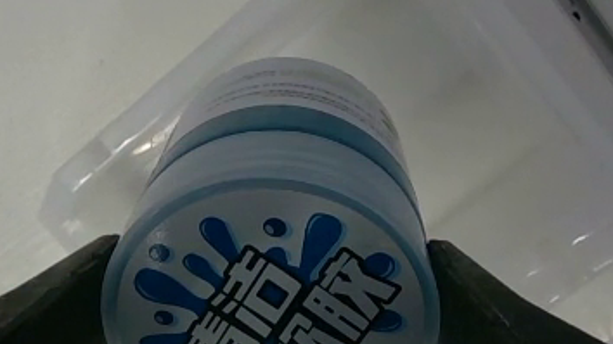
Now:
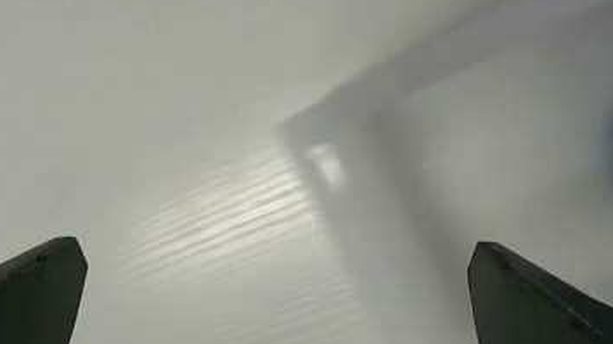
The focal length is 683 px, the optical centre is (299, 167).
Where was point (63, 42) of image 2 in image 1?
out of view
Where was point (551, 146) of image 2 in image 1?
hidden
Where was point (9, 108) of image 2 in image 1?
out of view
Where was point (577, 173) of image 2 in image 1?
hidden
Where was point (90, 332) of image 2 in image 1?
out of view
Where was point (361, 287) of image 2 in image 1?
hidden
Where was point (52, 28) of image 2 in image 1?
out of view
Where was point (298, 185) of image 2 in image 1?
hidden
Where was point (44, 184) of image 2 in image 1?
out of view
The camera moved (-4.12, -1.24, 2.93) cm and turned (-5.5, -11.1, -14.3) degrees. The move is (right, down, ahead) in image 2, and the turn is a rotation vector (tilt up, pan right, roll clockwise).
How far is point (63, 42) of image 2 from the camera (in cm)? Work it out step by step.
In image 1: out of view, so can't triangulate
Estimated depth ≈ 31.6 cm
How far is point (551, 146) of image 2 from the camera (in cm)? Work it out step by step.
In image 1: hidden, so can't triangulate
Estimated depth ≈ 25.5 cm
